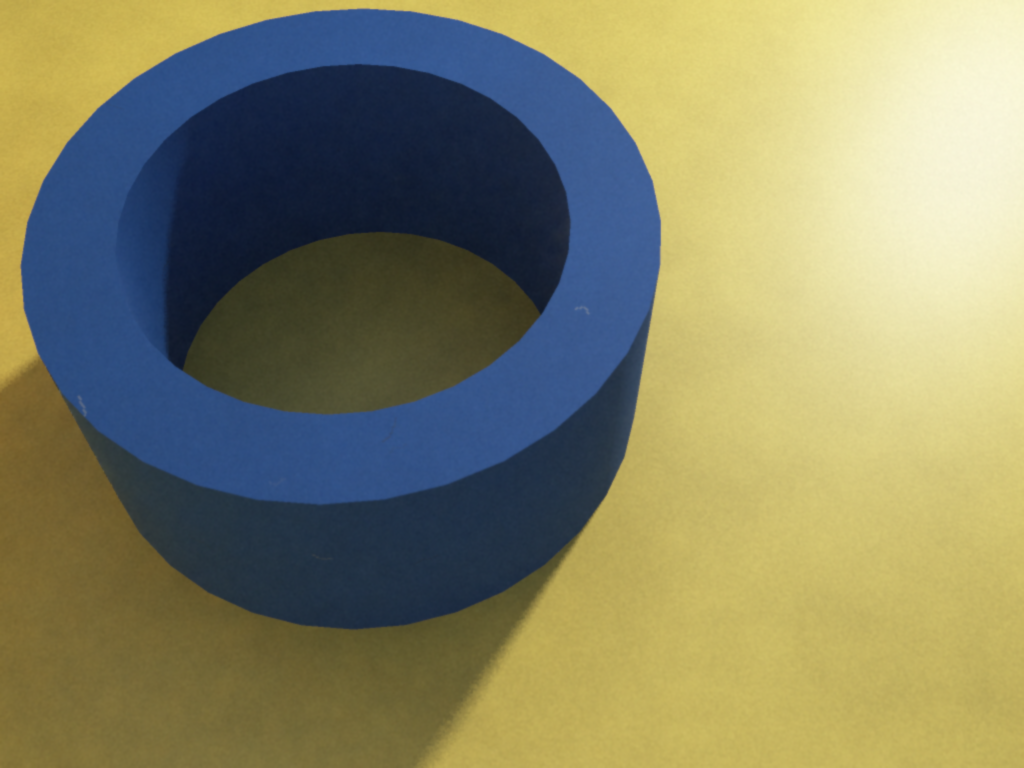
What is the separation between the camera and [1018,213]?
274 mm

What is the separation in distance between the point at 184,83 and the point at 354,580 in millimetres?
96

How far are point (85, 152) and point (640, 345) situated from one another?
0.102 m

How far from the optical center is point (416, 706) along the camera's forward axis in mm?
212

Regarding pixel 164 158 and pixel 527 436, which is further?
pixel 164 158

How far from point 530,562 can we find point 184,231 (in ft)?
0.298

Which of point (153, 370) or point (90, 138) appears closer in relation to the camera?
point (153, 370)

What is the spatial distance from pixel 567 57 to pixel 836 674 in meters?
0.160

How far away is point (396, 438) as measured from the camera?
186 millimetres

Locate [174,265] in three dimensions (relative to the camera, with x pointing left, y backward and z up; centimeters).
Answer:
(6.4, -23.7, 2.3)

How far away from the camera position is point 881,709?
0.698 ft

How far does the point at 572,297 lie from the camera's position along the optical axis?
0.200m

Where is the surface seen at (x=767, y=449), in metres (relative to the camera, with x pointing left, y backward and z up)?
(-0.050, -0.241, -0.013)

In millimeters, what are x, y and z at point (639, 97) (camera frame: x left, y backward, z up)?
(-30, -292, 68)

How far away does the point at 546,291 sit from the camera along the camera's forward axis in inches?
9.76

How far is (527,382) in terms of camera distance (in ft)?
0.628

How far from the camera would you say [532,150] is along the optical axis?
223mm

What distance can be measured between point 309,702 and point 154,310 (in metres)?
0.077

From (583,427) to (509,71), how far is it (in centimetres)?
7.3

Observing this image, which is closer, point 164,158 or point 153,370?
point 153,370

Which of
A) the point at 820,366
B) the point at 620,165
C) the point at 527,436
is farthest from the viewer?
the point at 820,366

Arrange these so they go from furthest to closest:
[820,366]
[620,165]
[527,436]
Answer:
[820,366] → [620,165] → [527,436]

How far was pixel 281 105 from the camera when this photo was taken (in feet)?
0.766
